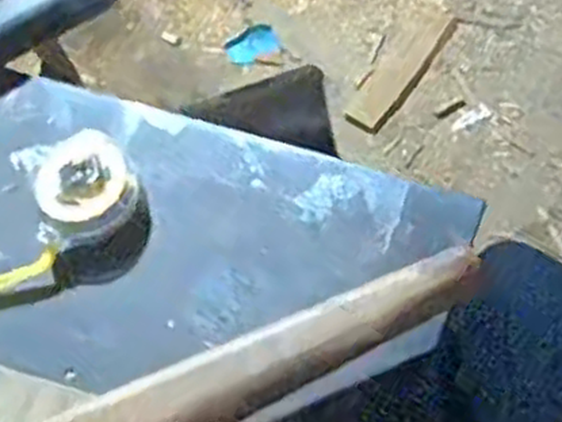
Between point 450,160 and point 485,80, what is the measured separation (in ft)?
0.61

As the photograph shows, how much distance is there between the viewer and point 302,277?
0.48 m

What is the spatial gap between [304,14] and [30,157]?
1.12 metres

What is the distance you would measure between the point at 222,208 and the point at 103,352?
0.365 feet

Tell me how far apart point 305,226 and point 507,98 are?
1.01 metres

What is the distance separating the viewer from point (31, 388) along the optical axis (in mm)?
448

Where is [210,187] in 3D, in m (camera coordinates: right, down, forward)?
(-0.044, -0.015, 0.521)

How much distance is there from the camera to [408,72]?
1.46m

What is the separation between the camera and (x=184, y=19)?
5.336 ft

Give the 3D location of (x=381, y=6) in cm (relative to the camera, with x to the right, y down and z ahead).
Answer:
(19.3, -39.4, 154.7)

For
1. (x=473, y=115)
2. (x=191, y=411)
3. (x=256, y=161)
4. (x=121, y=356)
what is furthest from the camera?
(x=473, y=115)

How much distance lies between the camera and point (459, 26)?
148.5 centimetres

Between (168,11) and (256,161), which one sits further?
(168,11)

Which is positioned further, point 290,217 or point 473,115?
point 473,115

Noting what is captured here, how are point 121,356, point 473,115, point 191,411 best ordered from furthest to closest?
point 473,115, point 121,356, point 191,411

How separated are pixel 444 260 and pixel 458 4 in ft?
3.95

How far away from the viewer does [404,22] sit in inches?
59.76

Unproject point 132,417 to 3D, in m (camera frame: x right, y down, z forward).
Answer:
(-0.070, 0.098, 0.390)

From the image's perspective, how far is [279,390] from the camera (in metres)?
0.41

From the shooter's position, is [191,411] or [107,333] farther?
[107,333]

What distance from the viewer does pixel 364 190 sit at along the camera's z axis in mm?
496

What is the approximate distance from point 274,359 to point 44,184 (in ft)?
0.63

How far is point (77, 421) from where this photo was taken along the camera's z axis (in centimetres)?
38.8
